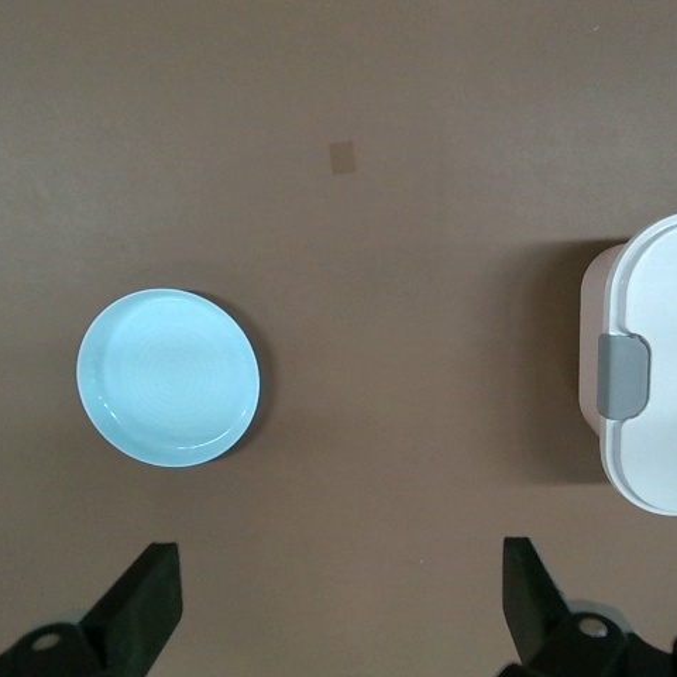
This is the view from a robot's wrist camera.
how far ahead of the gripper tips is the light blue plate at (167, 363) along its axis
Roughly is fine.

40 centimeters

In the left-right direction, how far is the light blue plate at (167, 363) from the fingers? Roughly is fine.

left: 21 centimeters

